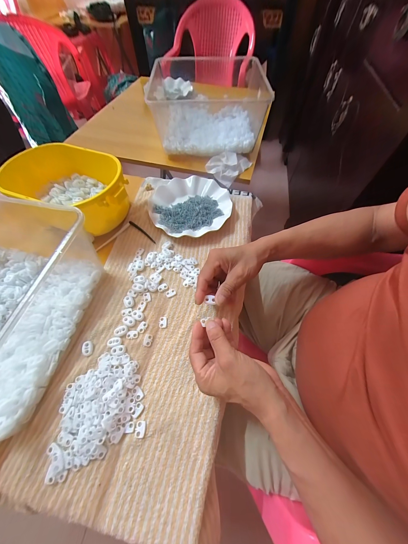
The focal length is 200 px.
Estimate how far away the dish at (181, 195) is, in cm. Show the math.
Edge pixels: (148, 206), (232, 206)
True size ≈ 19.3 cm
Size in pixels = 232 - 148 = 84 px
Distance = focal length · true size / size in pixels = 200 · 19.3 / 84 = 46.0 cm
